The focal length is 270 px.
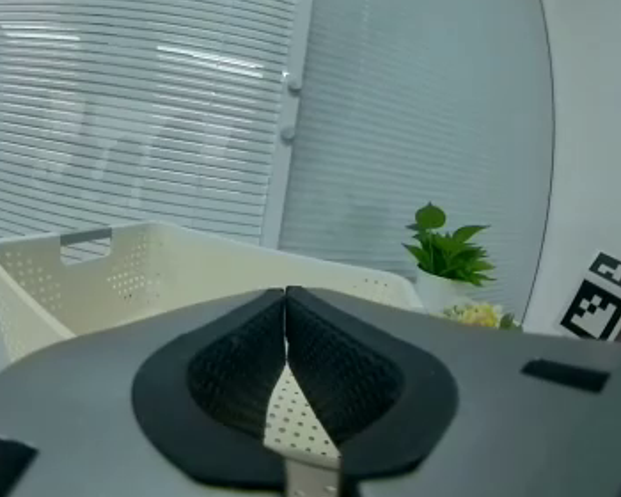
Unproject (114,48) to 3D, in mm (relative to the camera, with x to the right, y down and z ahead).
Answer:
(-410, -386, 360)

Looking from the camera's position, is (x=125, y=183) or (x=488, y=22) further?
(x=488, y=22)

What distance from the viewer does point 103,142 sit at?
42.1 cm

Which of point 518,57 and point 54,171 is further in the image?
point 518,57

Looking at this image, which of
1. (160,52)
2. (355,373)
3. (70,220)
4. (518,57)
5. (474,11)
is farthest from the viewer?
(518,57)

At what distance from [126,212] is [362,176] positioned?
531mm

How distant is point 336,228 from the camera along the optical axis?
2.064 feet

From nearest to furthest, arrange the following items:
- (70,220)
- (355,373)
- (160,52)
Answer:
(355,373)
(160,52)
(70,220)

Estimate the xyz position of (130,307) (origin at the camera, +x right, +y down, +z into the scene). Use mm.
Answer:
(-251, 99, 347)

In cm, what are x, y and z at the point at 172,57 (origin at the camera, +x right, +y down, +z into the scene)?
(-28.3, -37.5, 40.5)

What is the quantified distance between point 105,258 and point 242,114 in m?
0.38

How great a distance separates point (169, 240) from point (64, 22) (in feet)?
1.84

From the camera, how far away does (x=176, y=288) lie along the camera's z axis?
15.03 inches

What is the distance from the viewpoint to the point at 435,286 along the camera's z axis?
19.34 inches

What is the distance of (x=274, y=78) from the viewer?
481 mm

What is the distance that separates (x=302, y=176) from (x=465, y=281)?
1.258ft

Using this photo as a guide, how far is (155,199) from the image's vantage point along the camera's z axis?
0.49 meters

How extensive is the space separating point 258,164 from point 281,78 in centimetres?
19.5

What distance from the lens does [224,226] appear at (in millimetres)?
550

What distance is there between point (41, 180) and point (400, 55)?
908 millimetres

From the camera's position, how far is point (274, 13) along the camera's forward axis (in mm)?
431

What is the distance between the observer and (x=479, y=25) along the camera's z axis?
1.962ft

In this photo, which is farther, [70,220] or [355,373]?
[70,220]
